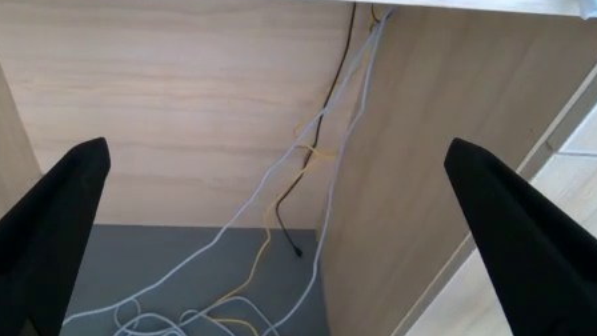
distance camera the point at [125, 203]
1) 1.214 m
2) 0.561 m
1) 1.214 m

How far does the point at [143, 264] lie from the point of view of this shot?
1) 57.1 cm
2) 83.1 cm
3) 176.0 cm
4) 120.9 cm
4) 120.9 cm

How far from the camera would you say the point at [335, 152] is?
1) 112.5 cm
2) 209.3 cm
1) 112.5 cm

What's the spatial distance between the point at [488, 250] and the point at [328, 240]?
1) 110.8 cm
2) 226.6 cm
1) 110.8 cm

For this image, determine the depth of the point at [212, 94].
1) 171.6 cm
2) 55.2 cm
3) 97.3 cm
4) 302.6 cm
3) 97.3 cm

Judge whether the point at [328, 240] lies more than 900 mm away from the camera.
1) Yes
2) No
1) Yes

